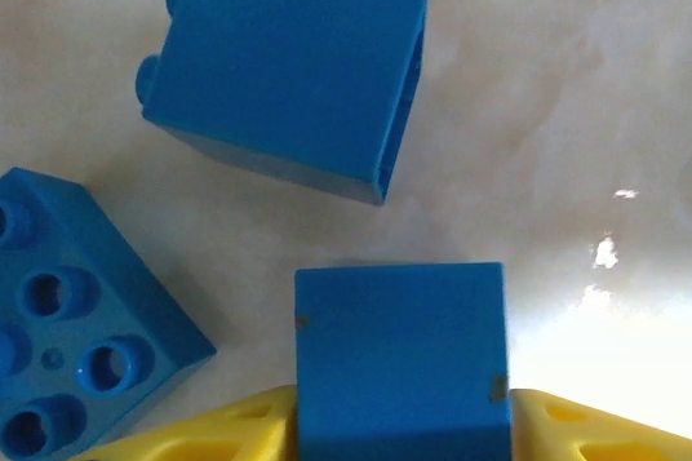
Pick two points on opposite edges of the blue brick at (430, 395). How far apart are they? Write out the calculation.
Physical size ≈ 3.2 cm
Edge pixels: (298, 401), (505, 392)
Apparent size = √((505 - 298)² + (401 - 392)²) = 207 px
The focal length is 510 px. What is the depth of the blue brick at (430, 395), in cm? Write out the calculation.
Distance = focal length × physical size / apparent size = 510 × 3.2 / 207 = 7.9 cm
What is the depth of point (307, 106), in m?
0.080
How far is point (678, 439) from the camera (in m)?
0.071
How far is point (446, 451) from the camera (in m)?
0.076
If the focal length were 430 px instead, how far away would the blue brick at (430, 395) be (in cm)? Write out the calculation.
Distance = focal length × physical size / apparent size = 430 × 3.2 / 207 = 6.6 cm
